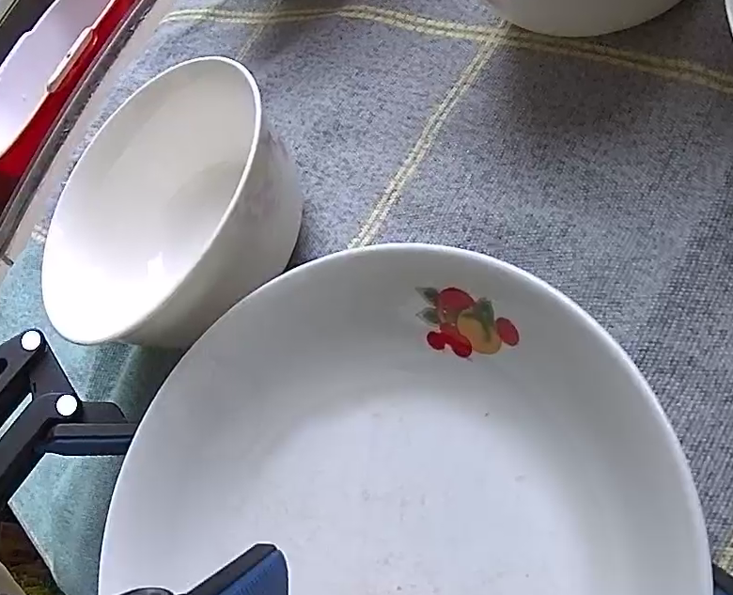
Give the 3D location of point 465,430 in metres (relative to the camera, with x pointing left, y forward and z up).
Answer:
(-0.023, 0.163, -0.031)

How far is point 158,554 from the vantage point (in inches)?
6.89

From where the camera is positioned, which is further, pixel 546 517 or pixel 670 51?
pixel 670 51

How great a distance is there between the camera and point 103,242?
27.9 cm

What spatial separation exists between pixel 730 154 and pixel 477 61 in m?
0.101

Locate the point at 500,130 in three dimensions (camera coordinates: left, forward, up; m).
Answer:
(-0.043, 0.228, 0.056)

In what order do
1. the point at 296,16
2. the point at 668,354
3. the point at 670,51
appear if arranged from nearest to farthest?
1. the point at 668,354
2. the point at 670,51
3. the point at 296,16

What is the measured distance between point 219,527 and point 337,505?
0.114ft

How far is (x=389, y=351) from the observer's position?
17.2 centimetres

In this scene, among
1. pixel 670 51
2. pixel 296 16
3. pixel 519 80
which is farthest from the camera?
pixel 296 16

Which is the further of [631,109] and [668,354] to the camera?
[631,109]

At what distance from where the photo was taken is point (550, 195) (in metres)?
0.209

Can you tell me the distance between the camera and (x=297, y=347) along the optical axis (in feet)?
0.590

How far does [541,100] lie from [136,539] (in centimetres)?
18.2

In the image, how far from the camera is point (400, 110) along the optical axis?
10.08 inches

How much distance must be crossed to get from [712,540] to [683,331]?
55 millimetres

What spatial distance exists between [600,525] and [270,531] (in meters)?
0.090

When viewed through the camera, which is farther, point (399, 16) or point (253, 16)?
point (253, 16)

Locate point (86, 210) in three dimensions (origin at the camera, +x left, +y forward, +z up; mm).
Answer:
(117, 278, 39)

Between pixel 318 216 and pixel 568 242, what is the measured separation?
0.097 meters

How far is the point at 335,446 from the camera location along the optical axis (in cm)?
17.8

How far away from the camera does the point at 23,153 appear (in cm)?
47.4

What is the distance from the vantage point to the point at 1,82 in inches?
22.09
